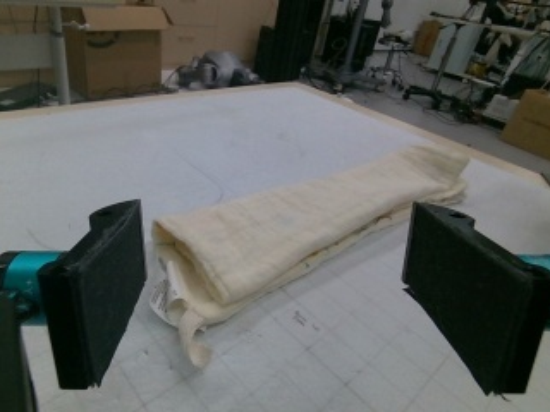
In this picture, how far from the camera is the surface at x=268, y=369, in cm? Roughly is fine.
around 18 cm

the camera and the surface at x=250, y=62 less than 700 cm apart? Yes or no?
yes

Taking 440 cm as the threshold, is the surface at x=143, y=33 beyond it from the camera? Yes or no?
no

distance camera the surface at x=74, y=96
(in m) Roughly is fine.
around 2.19 m

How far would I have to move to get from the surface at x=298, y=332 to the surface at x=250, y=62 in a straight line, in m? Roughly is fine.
around 3.52 m

